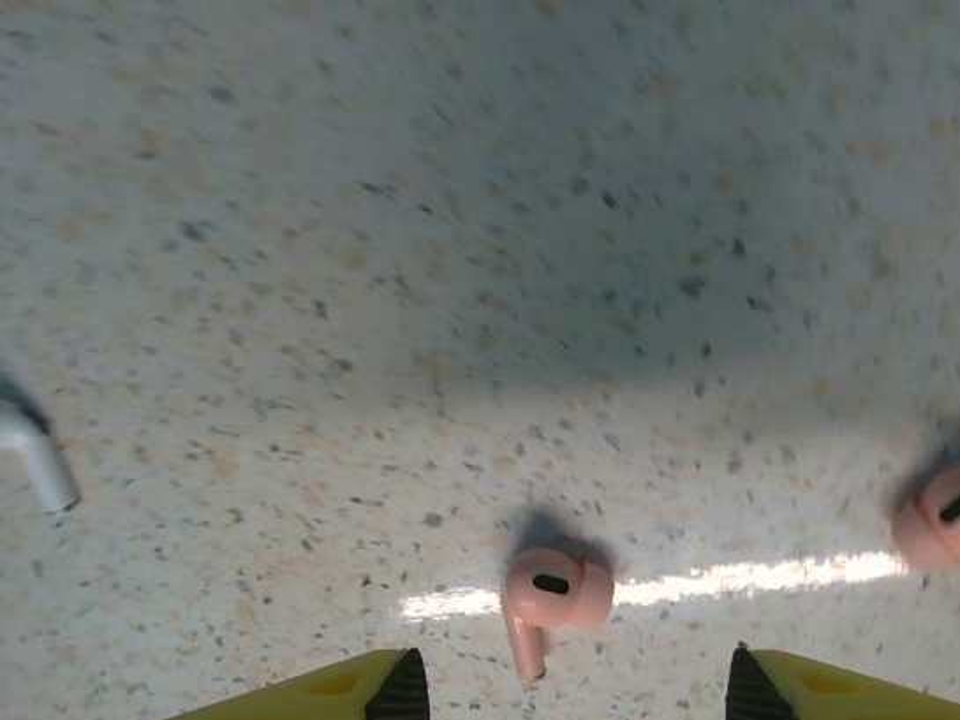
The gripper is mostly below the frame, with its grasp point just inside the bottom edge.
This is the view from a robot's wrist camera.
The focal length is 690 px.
Sighting down the gripper, is the pink earbud @ [555, 595] within 1 in of that line? Return a boolean.
True
Is the gripper going to be short of the pink earbud @ [555, 595] even after moving 2 in in the direction it points? Return a boolean.
False
